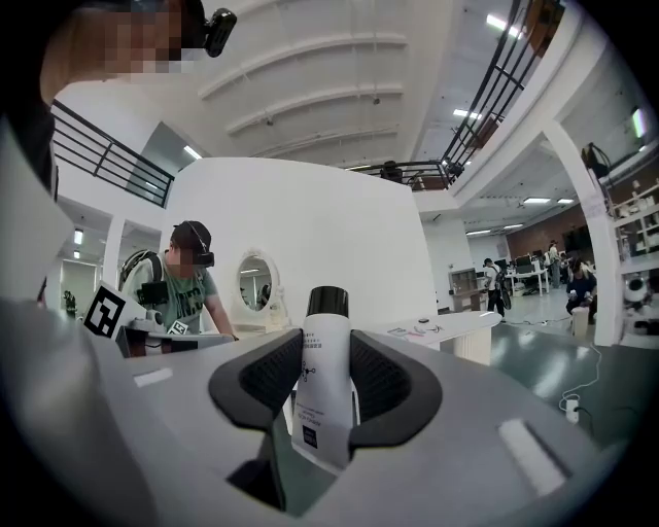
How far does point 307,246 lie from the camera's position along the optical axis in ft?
5.03

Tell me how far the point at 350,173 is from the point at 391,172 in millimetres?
2296

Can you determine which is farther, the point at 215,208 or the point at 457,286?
the point at 457,286

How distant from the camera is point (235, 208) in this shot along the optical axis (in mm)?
1791

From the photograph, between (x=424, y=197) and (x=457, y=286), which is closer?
(x=424, y=197)

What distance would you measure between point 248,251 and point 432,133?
6519 millimetres

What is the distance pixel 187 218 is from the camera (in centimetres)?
198.4

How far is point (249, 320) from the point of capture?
140.2cm

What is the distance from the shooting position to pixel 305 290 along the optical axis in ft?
4.81

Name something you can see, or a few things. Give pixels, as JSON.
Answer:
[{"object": "white makeup bottle", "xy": [321, 396]}]

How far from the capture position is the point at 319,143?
485.7 centimetres

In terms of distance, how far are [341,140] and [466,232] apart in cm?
517.2

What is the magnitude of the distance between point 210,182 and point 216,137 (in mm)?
3690

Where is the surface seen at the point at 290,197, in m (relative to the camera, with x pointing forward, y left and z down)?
(1.663, 0.440, -0.704)

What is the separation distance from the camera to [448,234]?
373.0 cm

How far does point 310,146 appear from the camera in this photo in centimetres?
497.9

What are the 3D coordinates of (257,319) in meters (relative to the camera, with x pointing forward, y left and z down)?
(1.394, 0.706, 0.592)
